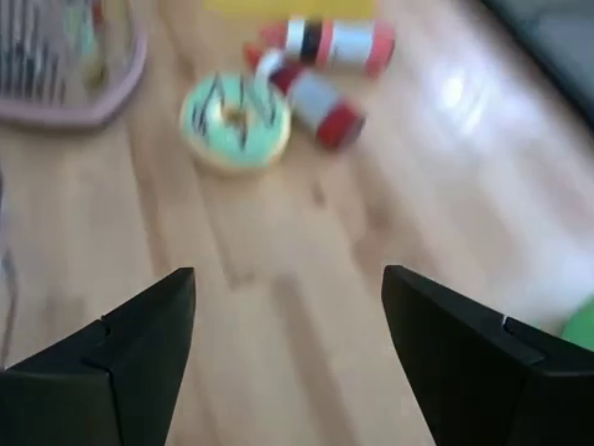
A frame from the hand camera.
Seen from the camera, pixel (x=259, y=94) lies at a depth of 299 mm.
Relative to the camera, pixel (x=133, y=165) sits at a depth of 285 mm.
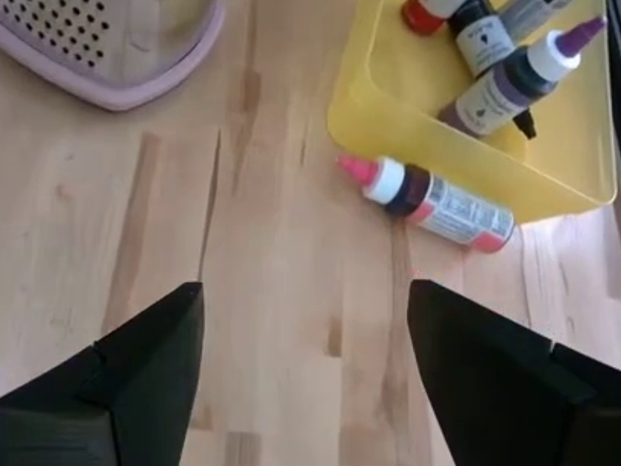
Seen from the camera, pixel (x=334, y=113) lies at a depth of 323 mm.
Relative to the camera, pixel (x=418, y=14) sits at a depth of 389 mm.
